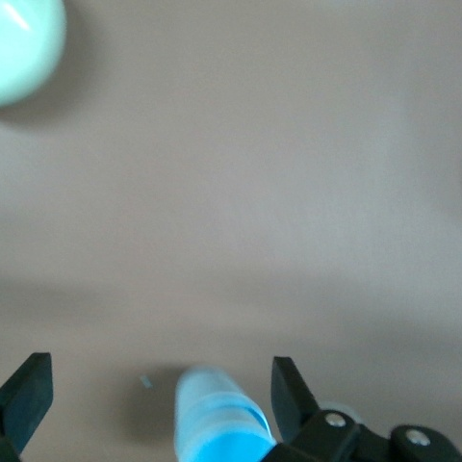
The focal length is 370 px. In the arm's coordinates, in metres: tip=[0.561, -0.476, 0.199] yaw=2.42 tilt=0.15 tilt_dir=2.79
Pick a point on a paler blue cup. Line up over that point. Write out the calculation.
Paler blue cup: at (219, 425)
Spot straight below the gripper: (146, 293)
Gap right in the image ≈ 0.049 m
Gap up in the image ≈ -0.082 m
Image right, in the arm's axes = (cos(yaw), sin(yaw)) = (cos(2.42), sin(2.42)) = (-0.751, 0.661)
Image up, in the arm's axes = (-sin(yaw), cos(yaw)) = (-0.661, -0.751)
Move = gap right × image right + gap up × image up = 0.049 × (-0.751, 0.661) + (-0.082) × (-0.661, -0.751) = (0.017, 0.094) m
Target = tip + move = (0.561, -0.476) + (0.017, 0.094) = (0.578, -0.382) m
Length of the move = √(0.017² + 0.094²) = 0.096 m
Already lined up (within 0.02 m)? 0.096 ≥ 0.02, so no
